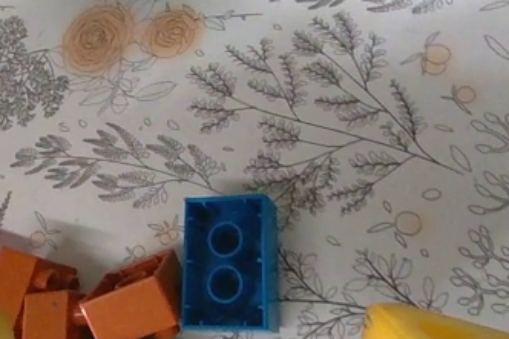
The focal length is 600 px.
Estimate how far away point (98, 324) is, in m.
0.214
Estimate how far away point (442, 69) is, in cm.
23.6
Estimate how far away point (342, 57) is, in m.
0.254
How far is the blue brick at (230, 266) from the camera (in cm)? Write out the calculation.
Actual span ≈ 4.7 cm
Opposite edges: (230, 197), (230, 329)
Span in the image = 329 - 197 = 132 px
Depth = focal length * actual span / span in the image = 600 * 4.7 / 132 = 21.4 cm
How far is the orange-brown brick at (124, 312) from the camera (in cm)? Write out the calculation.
Actual span ≈ 3.5 cm
Opposite edges: (88, 326), (179, 291)
Span in the image = sqrt((179 - 88)^2 + (326 - 291)^2) = 97 px
Depth = focal length * actual span / span in the image = 600 * 3.5 / 97 = 21.6 cm
